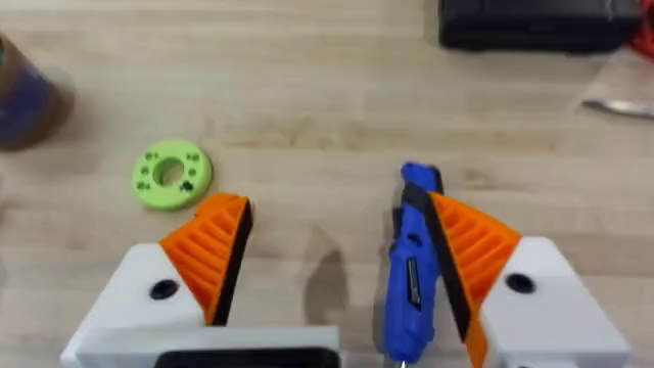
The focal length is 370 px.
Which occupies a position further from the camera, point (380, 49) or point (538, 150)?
point (380, 49)

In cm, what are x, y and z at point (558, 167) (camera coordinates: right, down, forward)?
(26.3, -1.3, 43.3)

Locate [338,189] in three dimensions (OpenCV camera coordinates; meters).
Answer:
(0.009, 0.013, 0.439)

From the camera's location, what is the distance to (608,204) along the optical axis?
0.414 m

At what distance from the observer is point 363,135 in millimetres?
463

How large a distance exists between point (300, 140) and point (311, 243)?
13.0 cm

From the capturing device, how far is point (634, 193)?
1.369 ft

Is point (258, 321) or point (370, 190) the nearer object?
point (258, 321)

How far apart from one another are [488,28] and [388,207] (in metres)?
0.256

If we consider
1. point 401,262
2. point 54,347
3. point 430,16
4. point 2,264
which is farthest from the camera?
point 430,16

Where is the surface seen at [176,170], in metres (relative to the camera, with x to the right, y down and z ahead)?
(-0.189, -0.010, 0.456)

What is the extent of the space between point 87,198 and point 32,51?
0.266 meters

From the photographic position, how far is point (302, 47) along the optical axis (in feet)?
1.699

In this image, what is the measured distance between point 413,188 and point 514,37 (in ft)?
0.811

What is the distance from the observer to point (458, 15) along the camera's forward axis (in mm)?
455

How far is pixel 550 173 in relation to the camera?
431 mm

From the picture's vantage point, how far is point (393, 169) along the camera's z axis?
44.4 cm

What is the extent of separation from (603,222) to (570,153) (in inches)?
3.32

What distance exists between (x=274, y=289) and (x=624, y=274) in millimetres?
367

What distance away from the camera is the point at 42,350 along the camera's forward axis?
39.4 centimetres

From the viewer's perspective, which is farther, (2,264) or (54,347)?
(2,264)

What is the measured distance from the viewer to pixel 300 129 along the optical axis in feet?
1.543

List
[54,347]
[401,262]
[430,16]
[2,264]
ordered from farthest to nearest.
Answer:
[430,16]
[2,264]
[54,347]
[401,262]
